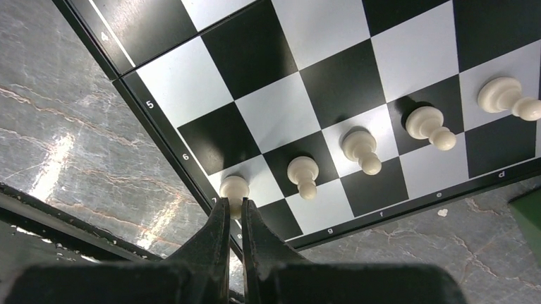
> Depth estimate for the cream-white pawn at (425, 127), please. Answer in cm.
approximately 13.6 centimeters
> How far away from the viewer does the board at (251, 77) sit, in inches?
approximately 5.3 inches
